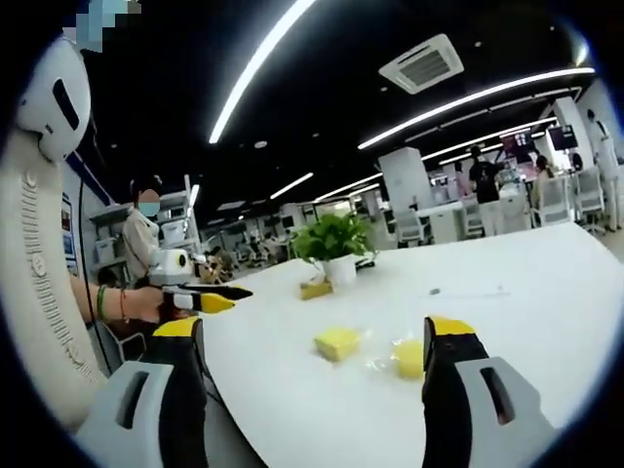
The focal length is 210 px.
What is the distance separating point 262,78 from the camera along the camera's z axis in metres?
1.809

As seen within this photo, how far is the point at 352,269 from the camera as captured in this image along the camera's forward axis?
89.8cm

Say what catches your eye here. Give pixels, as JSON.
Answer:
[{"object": "cream ribbed sleeve", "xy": [39, 283]}]

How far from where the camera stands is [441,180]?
5.035 m

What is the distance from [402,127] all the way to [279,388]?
14.379 feet

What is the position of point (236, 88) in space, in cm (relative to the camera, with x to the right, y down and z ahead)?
(-78.6, -145.9, 163.3)

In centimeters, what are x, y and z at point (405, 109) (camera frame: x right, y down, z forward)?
(161.1, -212.4, 290.1)

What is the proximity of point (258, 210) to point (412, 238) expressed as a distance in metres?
4.094

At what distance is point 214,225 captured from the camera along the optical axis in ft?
17.791

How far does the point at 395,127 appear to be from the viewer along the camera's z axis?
3.503 meters

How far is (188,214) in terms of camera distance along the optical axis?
2.186 metres

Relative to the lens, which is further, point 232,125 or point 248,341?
point 232,125

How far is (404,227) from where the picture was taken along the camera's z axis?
3.414 metres

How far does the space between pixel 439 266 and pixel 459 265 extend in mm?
95

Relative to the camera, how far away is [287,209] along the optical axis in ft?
18.454

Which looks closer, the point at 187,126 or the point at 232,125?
the point at 187,126

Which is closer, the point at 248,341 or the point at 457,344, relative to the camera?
the point at 457,344

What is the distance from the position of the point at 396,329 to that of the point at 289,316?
1.301 feet
